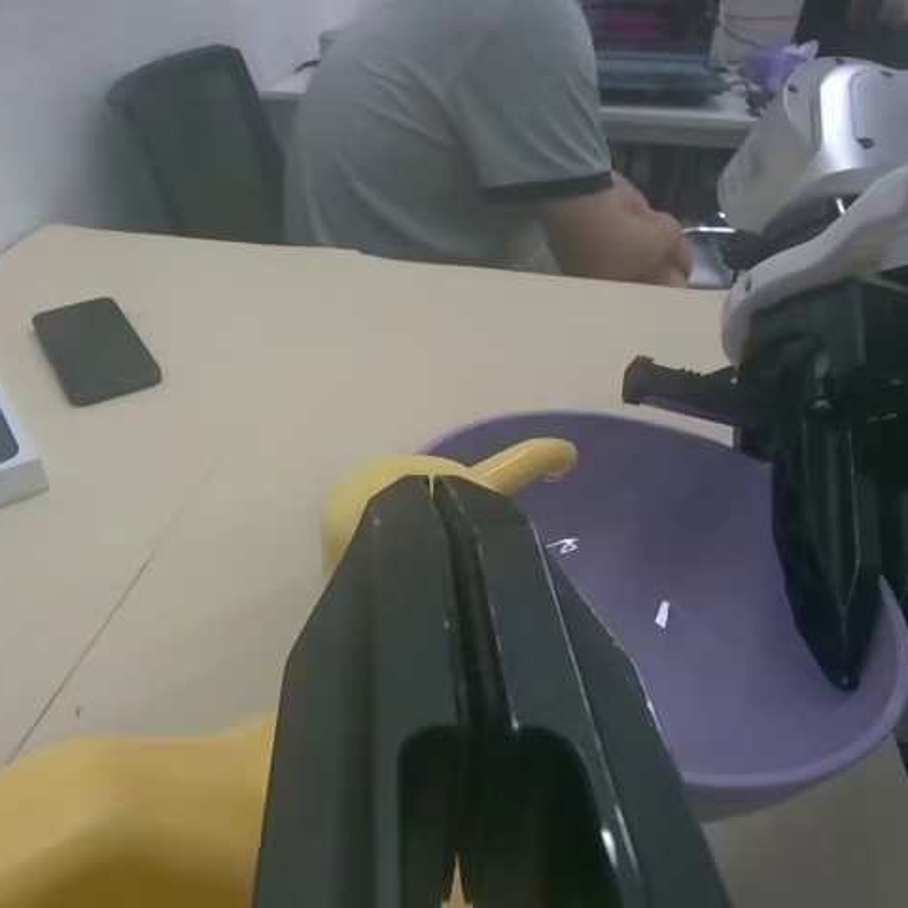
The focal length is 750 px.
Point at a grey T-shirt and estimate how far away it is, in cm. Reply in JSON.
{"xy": [451, 112], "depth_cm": 82.8}
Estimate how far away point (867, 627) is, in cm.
19.1
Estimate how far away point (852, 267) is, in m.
0.194
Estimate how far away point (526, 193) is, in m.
0.836
